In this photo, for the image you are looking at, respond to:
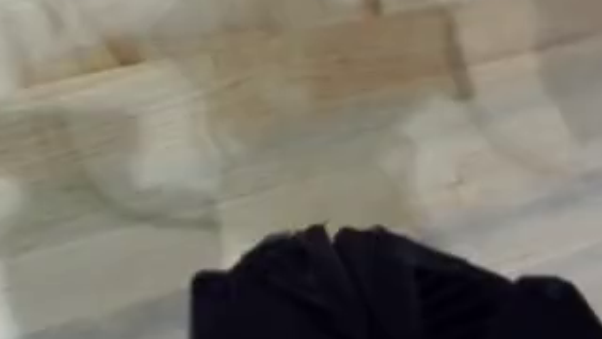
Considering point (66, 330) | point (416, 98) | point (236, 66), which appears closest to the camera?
point (66, 330)

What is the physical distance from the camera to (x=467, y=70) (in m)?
0.497

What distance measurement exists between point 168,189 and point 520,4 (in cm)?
28.4

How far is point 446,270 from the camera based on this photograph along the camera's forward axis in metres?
0.178

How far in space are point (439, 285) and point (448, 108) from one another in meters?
0.331

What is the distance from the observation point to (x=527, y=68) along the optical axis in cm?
51.9

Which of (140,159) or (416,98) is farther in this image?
(416,98)

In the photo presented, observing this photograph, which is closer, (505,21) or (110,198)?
(110,198)

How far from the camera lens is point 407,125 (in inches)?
18.75

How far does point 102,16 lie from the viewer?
1.264 ft

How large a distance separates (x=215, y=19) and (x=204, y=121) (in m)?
0.062

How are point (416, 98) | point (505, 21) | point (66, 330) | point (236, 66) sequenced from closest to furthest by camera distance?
point (66, 330) → point (236, 66) → point (416, 98) → point (505, 21)

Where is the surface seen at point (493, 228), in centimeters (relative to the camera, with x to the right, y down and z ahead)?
(13.1, 4.2, 50.7)

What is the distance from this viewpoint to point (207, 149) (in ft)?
1.359

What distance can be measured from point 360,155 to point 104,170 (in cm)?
16.8

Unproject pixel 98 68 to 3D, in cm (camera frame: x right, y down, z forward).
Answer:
(-11.6, -5.9, 38.4)

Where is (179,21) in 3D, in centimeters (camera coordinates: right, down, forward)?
(-7.2, -8.8, 40.6)

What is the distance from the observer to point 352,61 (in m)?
0.458

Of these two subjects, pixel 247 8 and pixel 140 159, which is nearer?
pixel 140 159

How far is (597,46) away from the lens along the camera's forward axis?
0.546 m

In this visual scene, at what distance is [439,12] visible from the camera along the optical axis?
487 millimetres

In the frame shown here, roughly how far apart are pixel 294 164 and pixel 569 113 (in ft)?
0.714

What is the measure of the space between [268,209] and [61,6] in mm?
174
